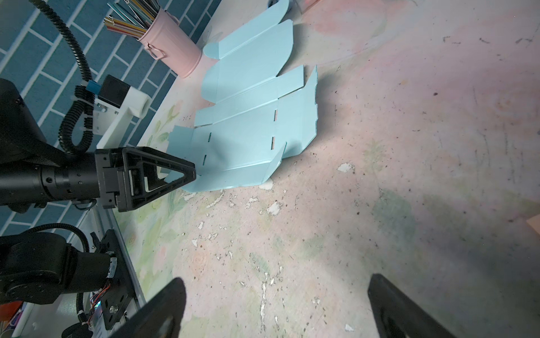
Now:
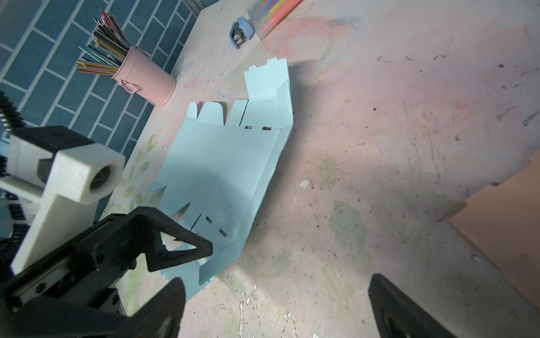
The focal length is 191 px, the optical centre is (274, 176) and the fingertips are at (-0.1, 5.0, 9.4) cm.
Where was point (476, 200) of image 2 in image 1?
out of view
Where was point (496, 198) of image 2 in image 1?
out of view
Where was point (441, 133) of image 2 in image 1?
[519, 125]
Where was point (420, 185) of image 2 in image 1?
[488, 180]
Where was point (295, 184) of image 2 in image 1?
[333, 167]
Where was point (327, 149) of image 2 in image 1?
[374, 133]
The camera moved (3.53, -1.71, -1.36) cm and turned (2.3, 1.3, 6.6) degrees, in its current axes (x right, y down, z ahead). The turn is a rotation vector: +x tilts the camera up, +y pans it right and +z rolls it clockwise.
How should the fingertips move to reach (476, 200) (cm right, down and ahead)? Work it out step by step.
In image 1: out of view, so can't triangulate
Estimated depth ≈ 13.7 cm
Right of the camera ≈ 14.6 cm
Down from the camera ≈ 1.6 cm
From the fingertips = (right, down, depth) - fingertips = (14.6, 1.6, 13.7) - (-0.1, 5.0, 9.4) = (14.7, -3.4, 4.3) cm
Between the fingers? no
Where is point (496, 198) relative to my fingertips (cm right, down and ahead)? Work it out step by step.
In image 1: out of view, so can't triangulate
Estimated depth ≈ 13.2 cm
Right of the camera = (x - centre x) · depth / focal length = (496 - 274) · 13.2 / 191 = 15.3 cm
Down from the camera = (y - centre y) · depth / focal length = (198 - 176) · 13.2 / 191 = 1.5 cm
From the fingertips = (right, down, depth) - fingertips = (15.3, 1.5, 13.2) - (-0.1, 5.0, 9.4) = (15.4, -3.5, 3.8) cm
Between the fingers? no
